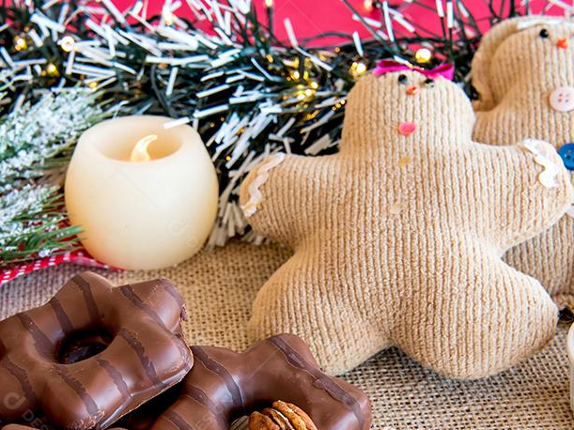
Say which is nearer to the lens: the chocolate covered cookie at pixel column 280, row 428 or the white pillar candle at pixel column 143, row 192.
Checking the chocolate covered cookie at pixel column 280, row 428 against the white pillar candle at pixel column 143, row 192, the one with less depth is the chocolate covered cookie.
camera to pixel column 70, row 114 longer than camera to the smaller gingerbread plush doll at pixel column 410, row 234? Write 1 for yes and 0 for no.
1
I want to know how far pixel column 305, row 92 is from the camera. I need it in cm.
Relative to the camera, pixel column 305, row 92 sits at a depth of 59.9 centimetres.
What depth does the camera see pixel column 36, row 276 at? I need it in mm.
Pixel column 36, row 276 lies at roughly 602 millimetres from the camera.
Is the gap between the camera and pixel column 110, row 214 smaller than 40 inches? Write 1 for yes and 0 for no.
1
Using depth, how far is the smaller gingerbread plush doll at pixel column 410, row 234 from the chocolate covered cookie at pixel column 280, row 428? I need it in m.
The smaller gingerbread plush doll at pixel column 410, row 234 and the chocolate covered cookie at pixel column 280, row 428 are 0.105 metres apart.
